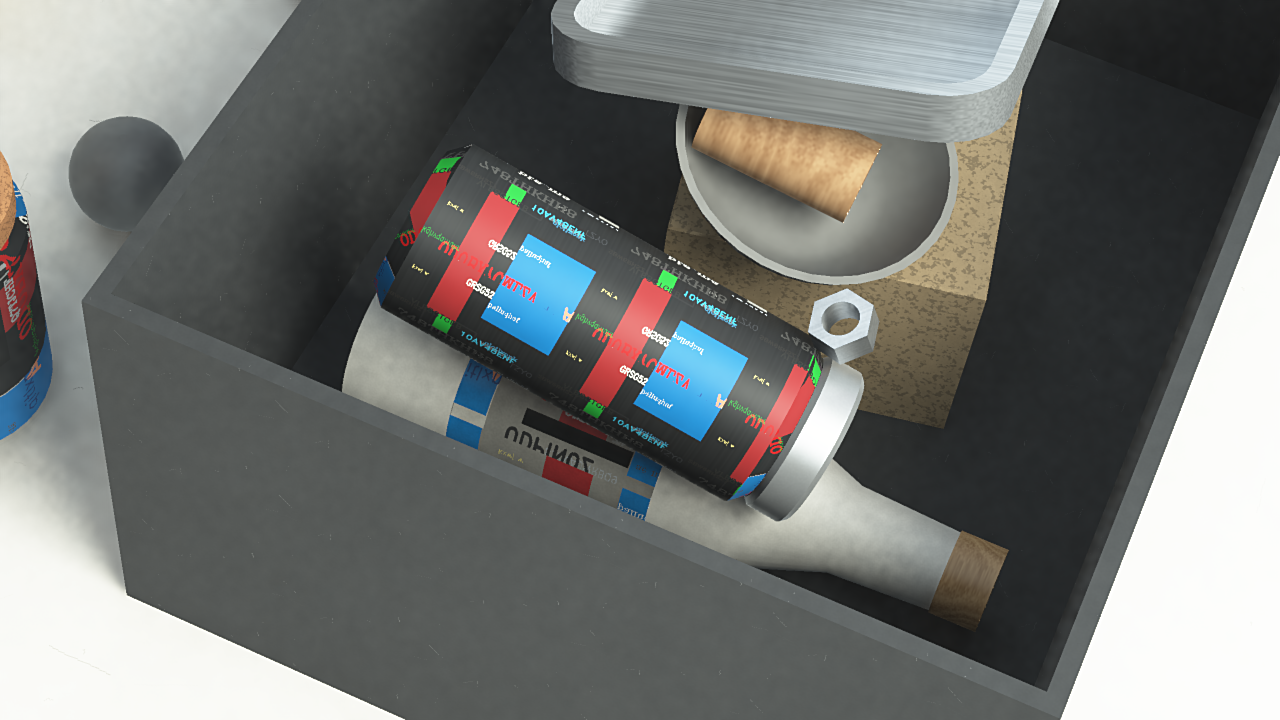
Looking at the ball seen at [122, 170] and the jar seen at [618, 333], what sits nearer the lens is the jar.
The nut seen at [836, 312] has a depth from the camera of 82 cm.
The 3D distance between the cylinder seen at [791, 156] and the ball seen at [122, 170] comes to 25 cm.
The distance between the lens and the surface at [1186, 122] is 104 cm.
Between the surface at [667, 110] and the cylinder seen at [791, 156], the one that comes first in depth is the cylinder seen at [791, 156].
